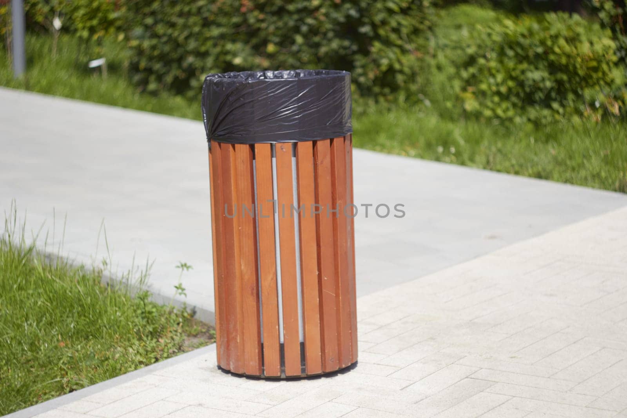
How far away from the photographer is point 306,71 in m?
4.42

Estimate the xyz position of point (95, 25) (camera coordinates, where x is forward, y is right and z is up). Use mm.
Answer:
(13023, -3324, 2801)

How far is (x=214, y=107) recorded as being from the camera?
3.82 m

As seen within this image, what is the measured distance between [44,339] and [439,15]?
342 inches

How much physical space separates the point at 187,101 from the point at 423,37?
340cm

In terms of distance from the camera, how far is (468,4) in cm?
1762

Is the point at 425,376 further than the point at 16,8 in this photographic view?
No

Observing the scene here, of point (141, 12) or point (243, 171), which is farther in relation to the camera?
point (141, 12)

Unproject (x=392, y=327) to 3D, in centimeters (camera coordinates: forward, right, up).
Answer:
(466, 43, -65)

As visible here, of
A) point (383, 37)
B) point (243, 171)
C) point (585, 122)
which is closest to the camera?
point (243, 171)

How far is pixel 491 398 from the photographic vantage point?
3.75m

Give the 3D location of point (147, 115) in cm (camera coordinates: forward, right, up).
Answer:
(1111, -216, 121)

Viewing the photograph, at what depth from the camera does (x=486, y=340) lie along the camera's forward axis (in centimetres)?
445

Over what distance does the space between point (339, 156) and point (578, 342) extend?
1.64 meters

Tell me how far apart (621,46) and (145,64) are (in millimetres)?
6473

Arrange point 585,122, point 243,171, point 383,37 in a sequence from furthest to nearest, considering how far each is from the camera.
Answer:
1. point 383,37
2. point 585,122
3. point 243,171

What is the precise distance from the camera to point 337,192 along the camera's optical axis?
3.87 m

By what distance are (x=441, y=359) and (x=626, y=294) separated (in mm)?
1548

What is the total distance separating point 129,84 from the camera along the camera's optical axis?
12.7m

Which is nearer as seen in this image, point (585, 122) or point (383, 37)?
point (585, 122)

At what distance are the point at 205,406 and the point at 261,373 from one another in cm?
35

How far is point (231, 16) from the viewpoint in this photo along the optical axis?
37.1 ft

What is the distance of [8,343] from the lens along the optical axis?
14.6 ft
